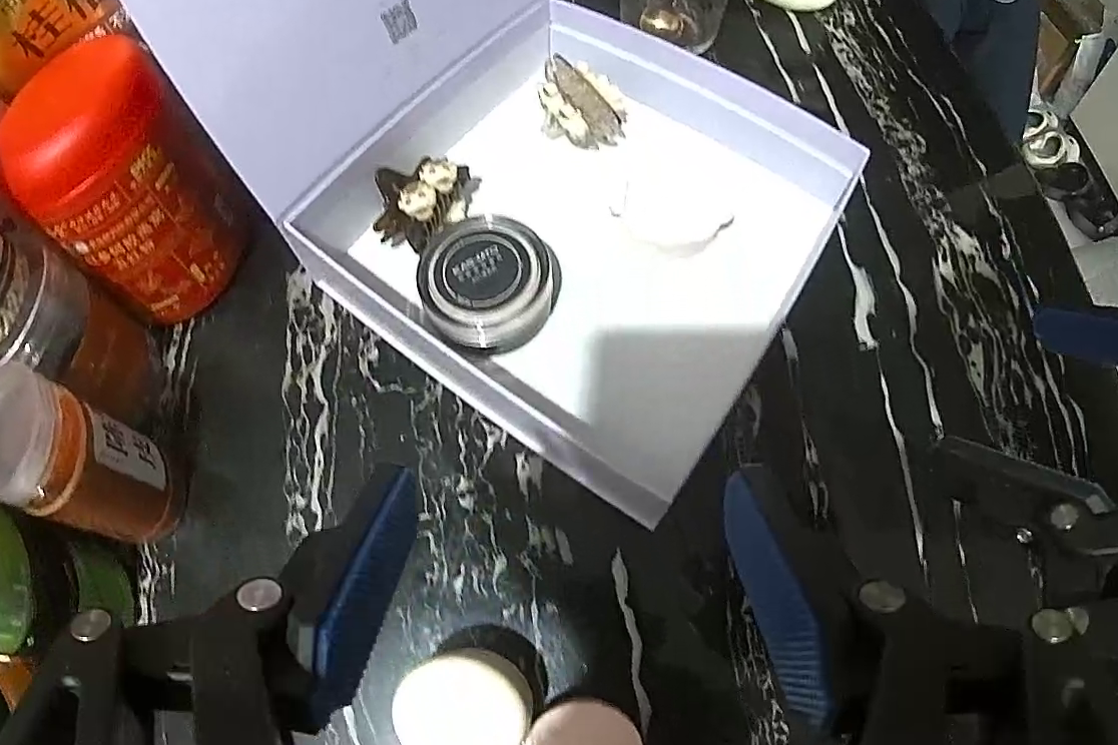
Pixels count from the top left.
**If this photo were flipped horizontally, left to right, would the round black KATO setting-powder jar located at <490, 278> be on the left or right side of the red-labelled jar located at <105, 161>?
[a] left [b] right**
a

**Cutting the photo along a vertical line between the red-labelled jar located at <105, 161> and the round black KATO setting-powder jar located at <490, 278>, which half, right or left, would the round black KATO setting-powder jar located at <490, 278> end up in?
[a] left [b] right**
b

